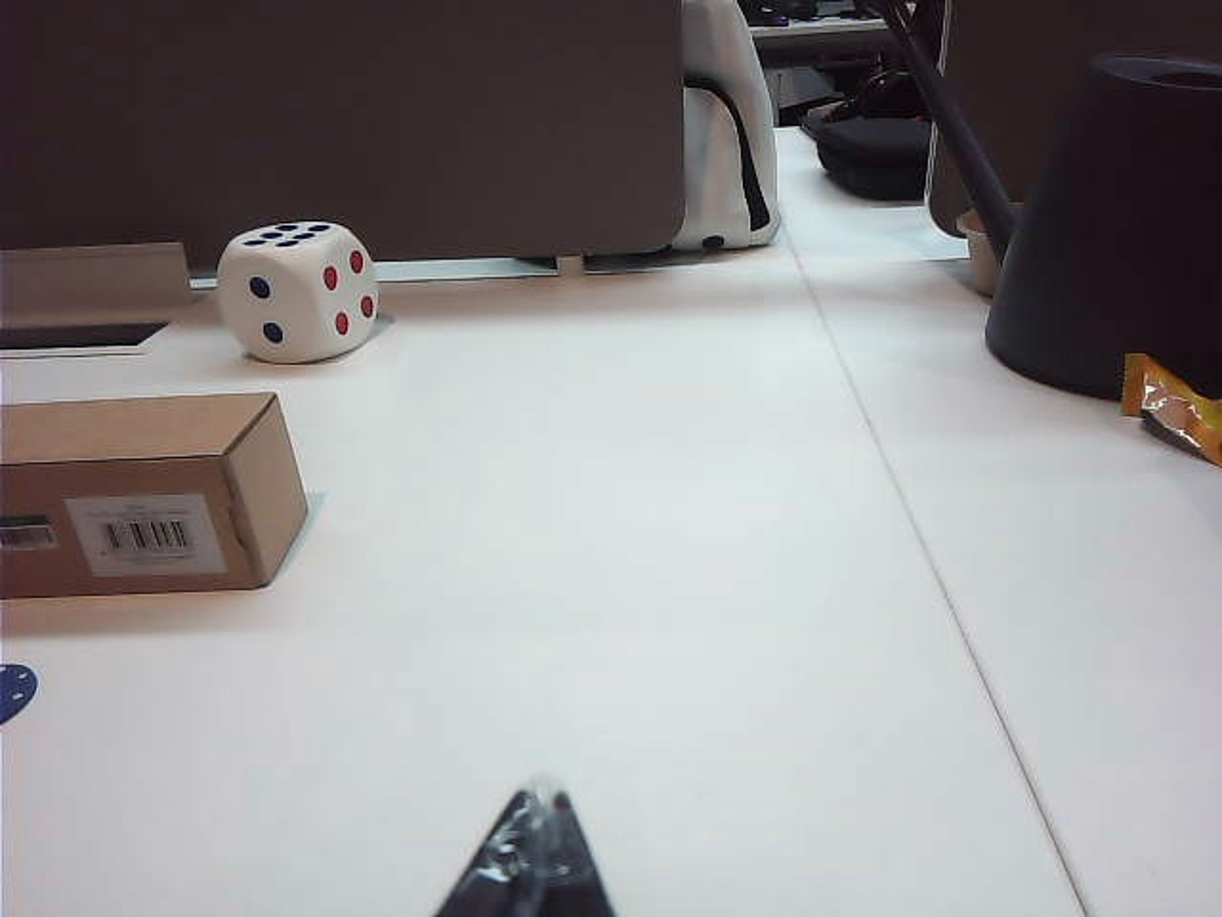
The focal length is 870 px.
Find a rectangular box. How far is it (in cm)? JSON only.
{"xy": [128, 495], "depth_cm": 36.5}
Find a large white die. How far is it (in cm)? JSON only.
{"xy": [294, 277], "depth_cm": 58.2}
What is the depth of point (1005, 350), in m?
0.551
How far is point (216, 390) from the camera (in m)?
0.584
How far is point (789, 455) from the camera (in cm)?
46.6
